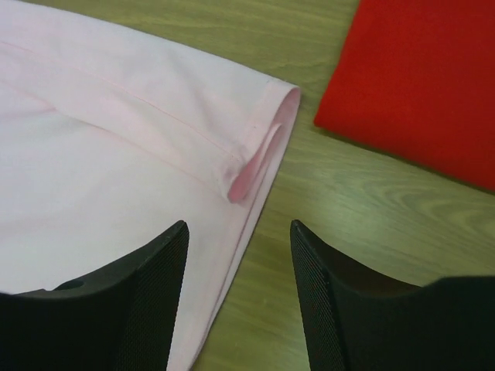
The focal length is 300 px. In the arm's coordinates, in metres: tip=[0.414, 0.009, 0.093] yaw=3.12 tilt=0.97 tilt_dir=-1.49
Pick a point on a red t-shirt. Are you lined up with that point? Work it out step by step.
Red t-shirt: pixel (410, 93)
Going straight down, the gripper lands at: (259, 222)
Offset right in the picture ≈ 0.102 m
Offset up in the picture ≈ 0.082 m
Picture right, in the arm's axes = (cos(yaw), sin(yaw)) = (cos(3.12), sin(3.12)) = (-1.000, 0.022)
Picture up, in the arm's axes = (-sin(yaw), cos(yaw)) = (-0.022, -1.000)
Move = offset right * picture right + offset up * picture up = 0.102 * (-1.000, 0.022) + 0.082 * (-0.022, -1.000) = (-0.104, -0.080) m
New position = tip + move = (0.414, 0.009) + (-0.104, -0.080) = (0.310, -0.071) m
Distance to move = sqrt((-0.104)^2 + (-0.080)^2) = 0.131 m
Lined up (within 0.02 m)? 0.131 >= 0.02, so no
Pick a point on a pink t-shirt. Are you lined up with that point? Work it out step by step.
Pink t-shirt: pixel (134, 131)
Going straight down, the gripper lands at: (259, 222)
Offset right in the picture ≈ -0.101 m
Offset up in the picture ≈ 0.075 m
Picture right, in the arm's axes = (cos(yaw), sin(yaw)) = (cos(3.12), sin(3.12)) = (-1.000, 0.022)
Picture up, in the arm's axes = (-sin(yaw), cos(yaw)) = (-0.022, -1.000)
Move = offset right * picture right + offset up * picture up = -0.101 * (-1.000, 0.022) + 0.075 * (-0.022, -1.000) = (0.099, -0.077) m
New position = tip + move = (0.414, 0.009) + (0.099, -0.077) = (0.513, -0.068) m
Distance to move = sqrt(0.099^2 + (-0.077)^2) = 0.125 m
Lined up (within 0.02 m)? 0.125 >= 0.02, so no
